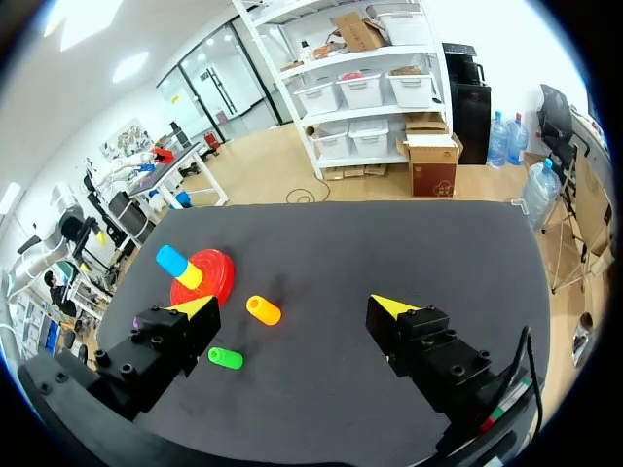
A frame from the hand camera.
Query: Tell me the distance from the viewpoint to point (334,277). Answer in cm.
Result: ~30.8 cm
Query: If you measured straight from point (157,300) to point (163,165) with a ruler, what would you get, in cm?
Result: ~136.3 cm
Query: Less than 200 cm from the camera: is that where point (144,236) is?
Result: yes
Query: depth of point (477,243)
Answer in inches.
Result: ~9.2 in
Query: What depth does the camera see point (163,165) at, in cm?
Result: ~134.9 cm
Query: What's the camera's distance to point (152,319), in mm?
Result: ~60 mm
